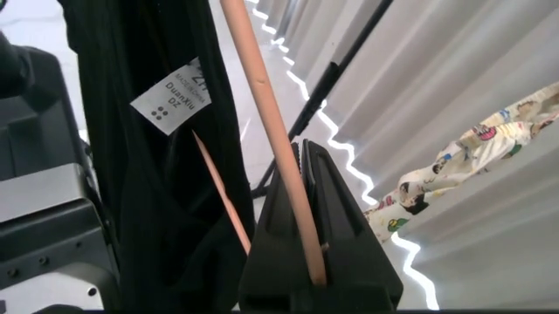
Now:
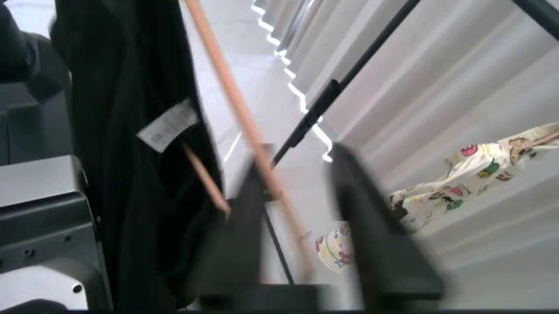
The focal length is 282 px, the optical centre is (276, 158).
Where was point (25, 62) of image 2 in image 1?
[20, 75]
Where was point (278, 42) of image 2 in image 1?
[274, 30]
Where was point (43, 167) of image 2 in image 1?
[47, 177]
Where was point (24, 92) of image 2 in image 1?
[22, 105]
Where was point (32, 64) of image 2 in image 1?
[27, 77]
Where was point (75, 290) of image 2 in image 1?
[90, 293]
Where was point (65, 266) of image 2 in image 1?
[80, 271]
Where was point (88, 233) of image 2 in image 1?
[98, 237]
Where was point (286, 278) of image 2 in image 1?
hidden
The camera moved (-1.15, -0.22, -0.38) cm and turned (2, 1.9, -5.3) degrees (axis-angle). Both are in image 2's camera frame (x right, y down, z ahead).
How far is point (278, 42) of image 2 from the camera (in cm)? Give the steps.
In image 1: (274, 30)
Lens distortion: small
With the camera's turn undone = (274, 30) rotated by (-2, -1.9, 5.3) degrees = (276, 42)
Shift in x = 276 - 278 = -2 px, too small to triangulate
Estimated depth ~ 178.0 cm
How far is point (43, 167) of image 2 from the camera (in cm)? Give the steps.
In image 1: (47, 177)
Lens distortion: small
With the camera's turn undone = (47, 177) rotated by (-2, -1.9, 5.3) degrees = (29, 165)
Shift in x = 29 - 43 = -14 px
Pixels from centre = 29 - 276 = -247 px
Depth = (focal length * move right - pixels from centre * move ahead) / shift = (282 * (-1.15) - (-247) * (-0.38)) / (-14) = (-324.3 - 93.86) / (-14) = -418.16 / (-14) = 29.9 cm
